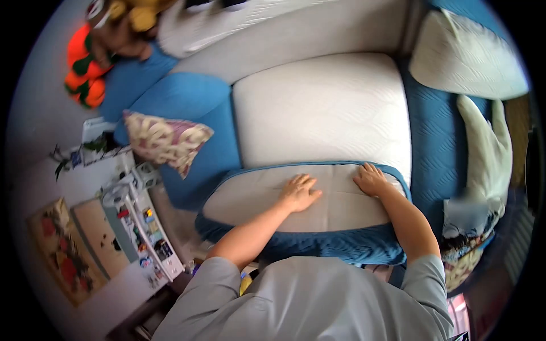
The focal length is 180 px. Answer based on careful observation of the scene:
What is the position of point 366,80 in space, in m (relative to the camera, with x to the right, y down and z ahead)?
(0.379, -0.364, 0.563)

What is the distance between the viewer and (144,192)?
212.0 centimetres

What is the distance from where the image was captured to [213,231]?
1.845 ft

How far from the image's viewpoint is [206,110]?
780 mm

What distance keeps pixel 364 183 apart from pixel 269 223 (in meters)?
0.30

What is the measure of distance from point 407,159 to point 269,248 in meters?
0.68

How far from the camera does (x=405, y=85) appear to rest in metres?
0.52

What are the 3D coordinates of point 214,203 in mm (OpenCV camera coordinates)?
(-218, 123, 629)

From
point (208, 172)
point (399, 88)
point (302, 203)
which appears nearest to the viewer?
point (302, 203)

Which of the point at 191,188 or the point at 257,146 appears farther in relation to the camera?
the point at 191,188

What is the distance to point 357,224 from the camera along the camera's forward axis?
384 mm

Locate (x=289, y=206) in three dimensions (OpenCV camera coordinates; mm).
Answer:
(44, 89, 434)

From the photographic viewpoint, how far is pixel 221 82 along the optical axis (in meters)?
0.70

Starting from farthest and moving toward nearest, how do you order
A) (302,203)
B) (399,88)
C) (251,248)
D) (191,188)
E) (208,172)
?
(191,188) > (208,172) > (399,88) > (302,203) > (251,248)

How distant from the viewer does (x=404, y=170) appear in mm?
613

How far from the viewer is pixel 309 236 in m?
0.41

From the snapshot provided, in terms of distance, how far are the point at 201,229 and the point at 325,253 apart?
0.46 m

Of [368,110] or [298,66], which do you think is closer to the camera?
[368,110]

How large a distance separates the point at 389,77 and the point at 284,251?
77.5 cm

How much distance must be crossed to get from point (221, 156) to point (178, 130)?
258 mm

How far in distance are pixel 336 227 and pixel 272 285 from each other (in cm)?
23.1

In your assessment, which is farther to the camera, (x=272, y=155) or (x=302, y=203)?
(x=272, y=155)

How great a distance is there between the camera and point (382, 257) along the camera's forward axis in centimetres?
34.7
